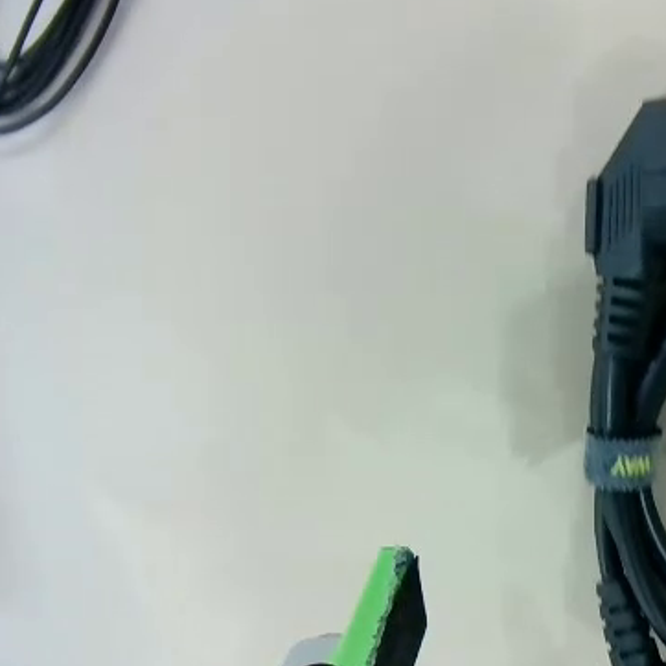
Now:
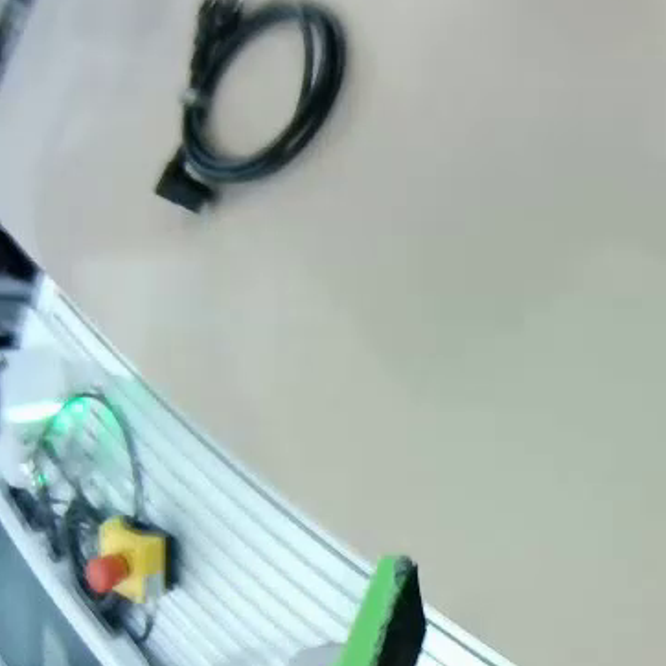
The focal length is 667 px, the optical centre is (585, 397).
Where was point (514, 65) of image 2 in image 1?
[229, 284]
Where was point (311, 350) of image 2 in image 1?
out of view
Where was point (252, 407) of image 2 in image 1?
out of view
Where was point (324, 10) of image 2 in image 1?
out of view
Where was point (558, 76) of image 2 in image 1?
[301, 282]
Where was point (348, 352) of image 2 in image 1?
out of view
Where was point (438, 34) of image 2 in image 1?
[111, 264]
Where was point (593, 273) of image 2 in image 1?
[510, 591]
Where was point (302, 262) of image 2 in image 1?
[142, 624]
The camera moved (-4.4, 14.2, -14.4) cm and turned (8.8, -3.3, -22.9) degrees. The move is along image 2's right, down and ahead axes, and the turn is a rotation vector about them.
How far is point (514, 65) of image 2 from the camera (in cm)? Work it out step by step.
Match in image 1: (229, 284)
Lens distortion: too large to triangulate
Estimated depth: about 34.4 cm
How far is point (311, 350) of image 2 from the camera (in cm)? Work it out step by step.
Match in image 1: out of view, so can't triangulate
Estimated depth: about 39.2 cm
